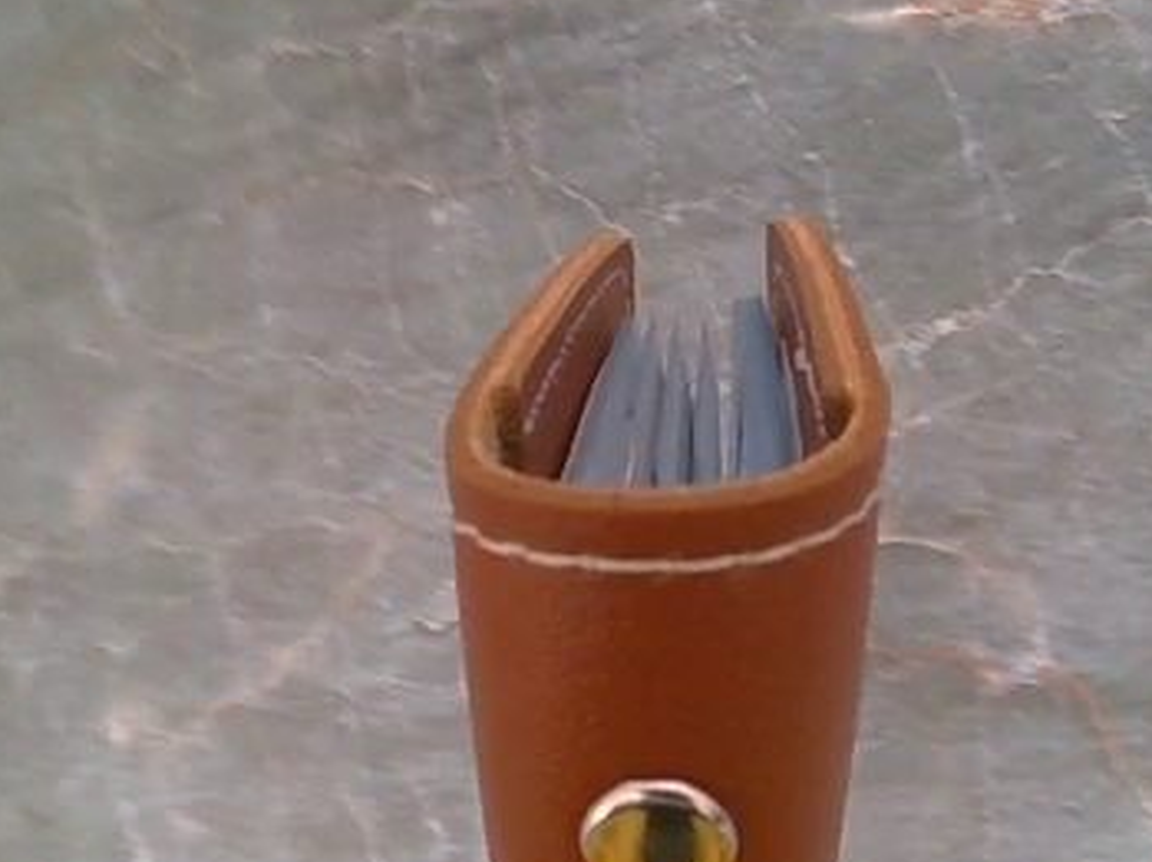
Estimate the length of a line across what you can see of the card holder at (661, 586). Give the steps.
Physical size ~ 1.7 cm
Edges: (483, 802), (843, 802)
Apparent size = 843 - 483 = 360 px
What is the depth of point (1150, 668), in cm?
19.4
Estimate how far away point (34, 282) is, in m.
0.227
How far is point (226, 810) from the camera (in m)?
0.222
